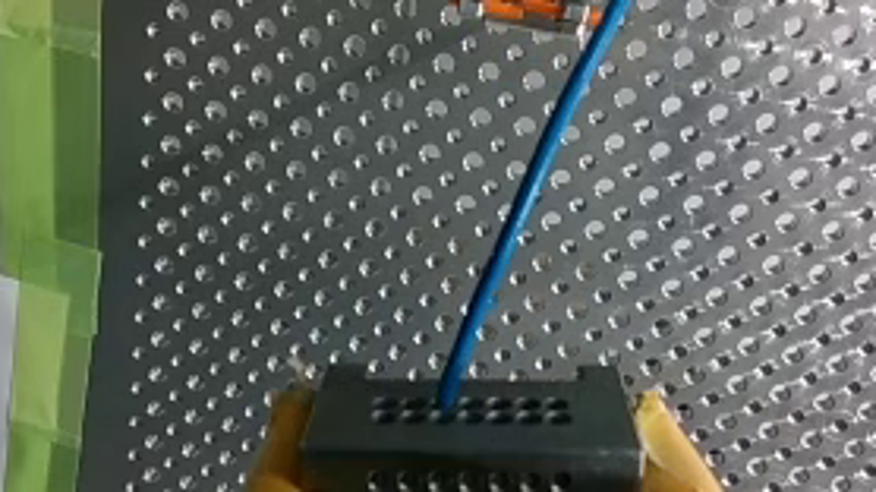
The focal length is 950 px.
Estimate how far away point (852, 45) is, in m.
0.388
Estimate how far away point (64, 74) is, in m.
0.435
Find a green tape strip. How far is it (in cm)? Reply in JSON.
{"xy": [33, 143], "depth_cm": 44.9}
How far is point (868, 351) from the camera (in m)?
0.434
